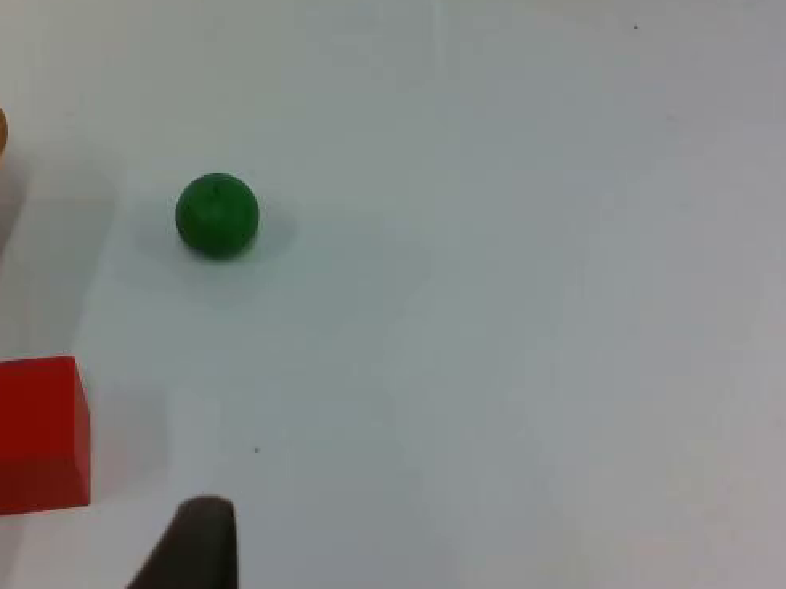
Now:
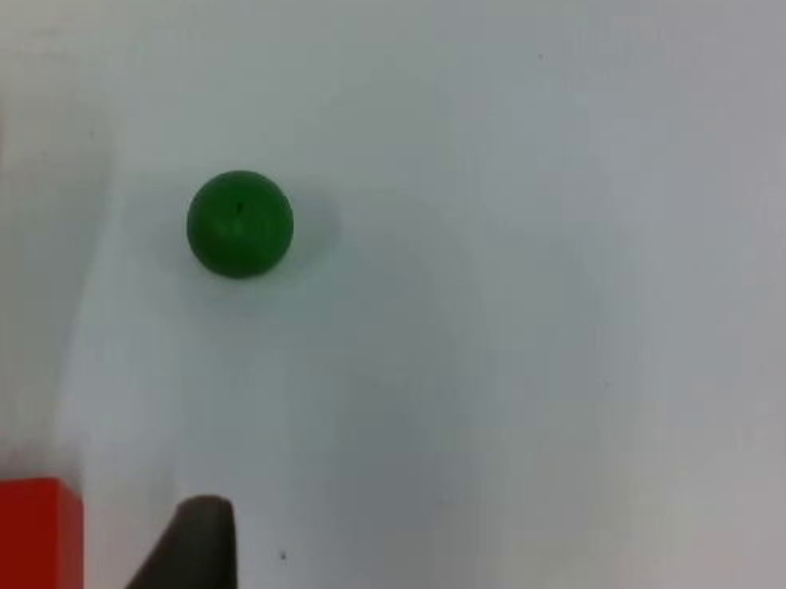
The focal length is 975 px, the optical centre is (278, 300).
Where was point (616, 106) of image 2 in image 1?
[507, 146]
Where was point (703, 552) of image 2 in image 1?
[603, 435]
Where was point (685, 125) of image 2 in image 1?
[561, 156]
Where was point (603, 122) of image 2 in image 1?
[498, 156]
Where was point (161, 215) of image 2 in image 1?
[155, 223]
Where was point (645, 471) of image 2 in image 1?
[550, 380]
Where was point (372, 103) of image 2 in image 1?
[319, 148]
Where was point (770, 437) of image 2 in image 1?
[649, 355]
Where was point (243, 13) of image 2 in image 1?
[217, 96]
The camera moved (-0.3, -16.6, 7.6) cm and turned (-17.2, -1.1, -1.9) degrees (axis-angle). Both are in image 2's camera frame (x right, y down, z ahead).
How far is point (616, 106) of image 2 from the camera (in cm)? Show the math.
In image 1: (507, 146)
Lens distortion: small
With the camera's turn undone = (507, 146) rotated by (17.2, 1.1, 1.9) degrees = (562, -172)
Shift in y = -172 - 106 = -278 px
Pixels from centre = -172 - 300 = -472 px
Depth = (focal length · move down - pixels from centre · move ahead) / shift = (975 · (-16.6) - (-472) · 7.6) / (-278) = (-16185 - (-3587.2)) / (-278) = -12597.8 / (-278) = 45.3 cm
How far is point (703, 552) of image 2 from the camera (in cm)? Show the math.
In image 1: (603, 435)
Lens distortion: small
With the camera's turn undone = (603, 435) rotated by (17.2, 1.1, 1.9) degrees = (625, 151)
Shift in y = 151 - 552 = -401 px
Pixels from centre = 151 - 300 = -149 px
Depth = (focal length · move down - pixels from centre · move ahead) / shift = (975 · (-16.6) - (-149) · 7.6) / (-401) = (-16185 - (-1132.4)) / (-401) = -15052.6 / (-401) = 37.5 cm
